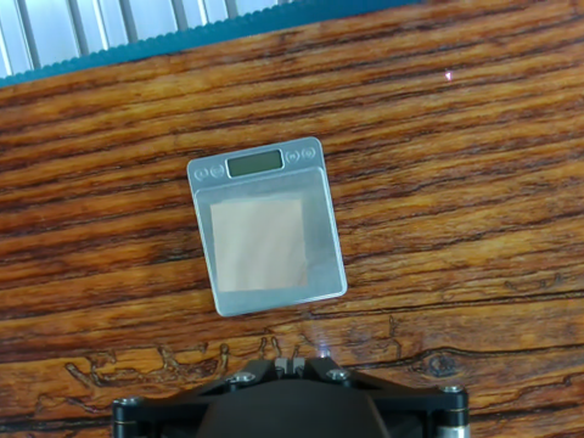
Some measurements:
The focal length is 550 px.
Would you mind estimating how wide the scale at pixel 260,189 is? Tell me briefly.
Somewhere near 104 mm.

